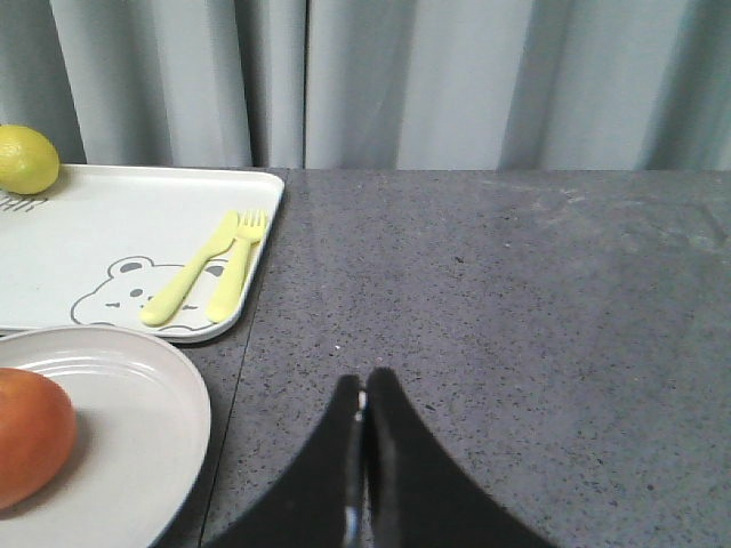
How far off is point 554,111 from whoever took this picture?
Around 25.9 in.
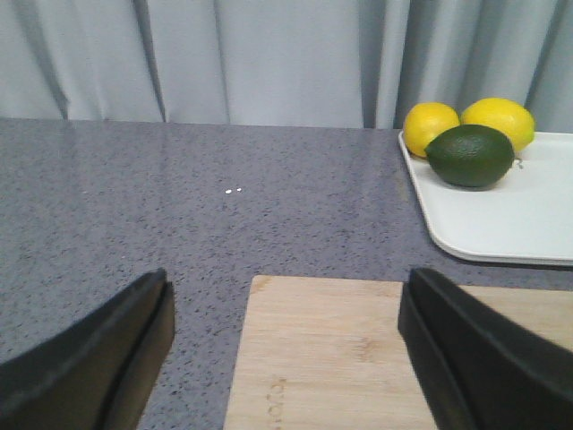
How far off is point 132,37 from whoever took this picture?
Around 21.4 in.
